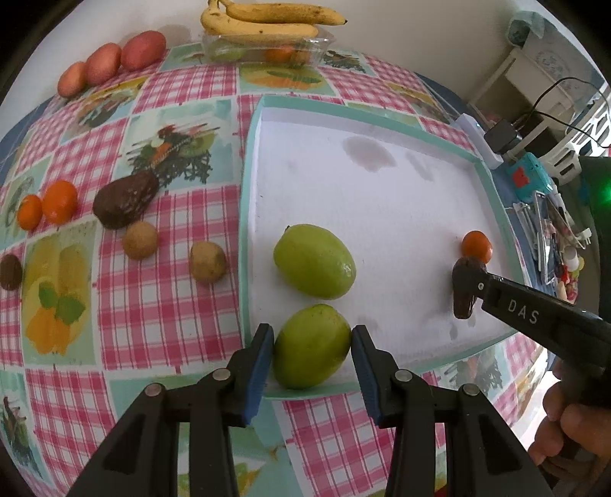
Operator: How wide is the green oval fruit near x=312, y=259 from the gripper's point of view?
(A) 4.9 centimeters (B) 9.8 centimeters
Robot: A
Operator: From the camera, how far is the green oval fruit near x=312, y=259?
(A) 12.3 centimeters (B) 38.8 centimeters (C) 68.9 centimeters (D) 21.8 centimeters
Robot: A
